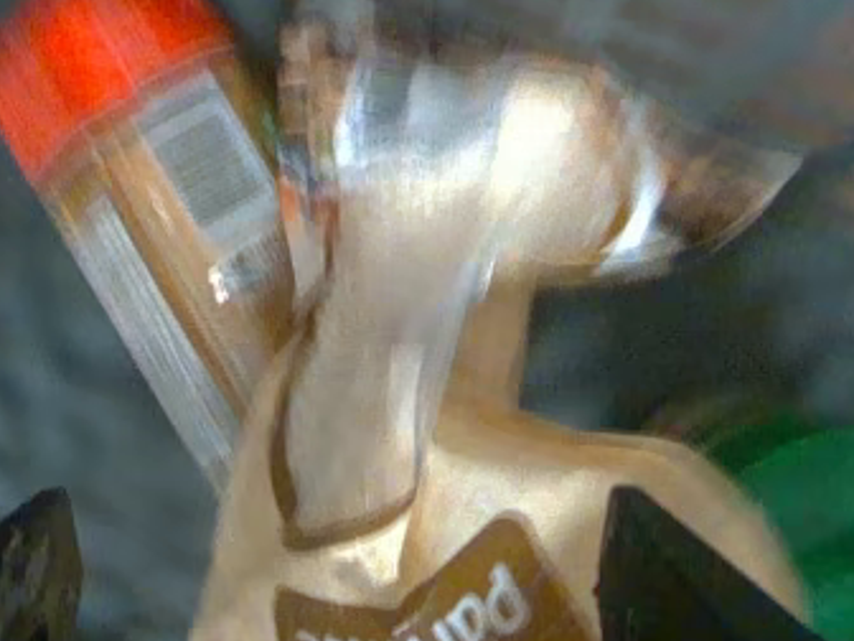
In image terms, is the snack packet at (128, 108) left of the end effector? yes
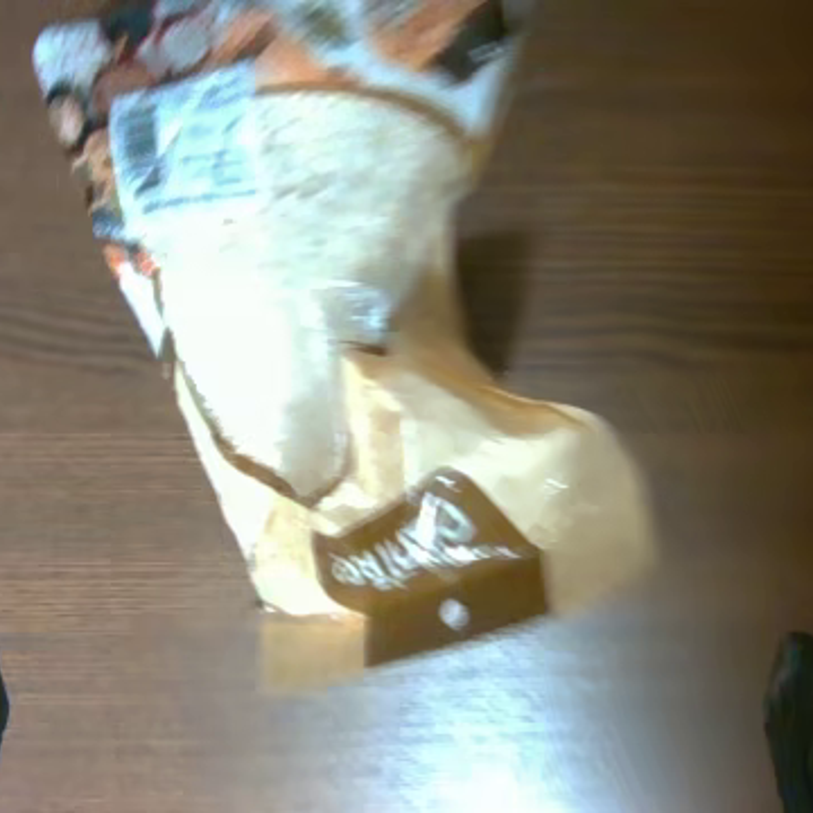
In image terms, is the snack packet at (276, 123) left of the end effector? yes
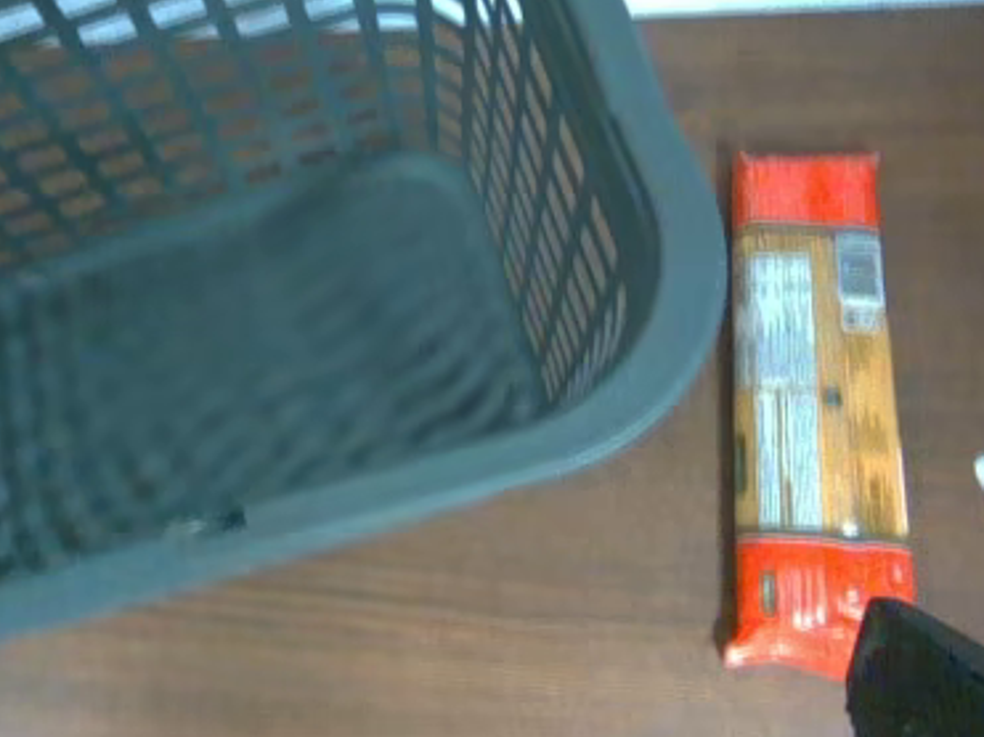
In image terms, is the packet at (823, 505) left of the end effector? no
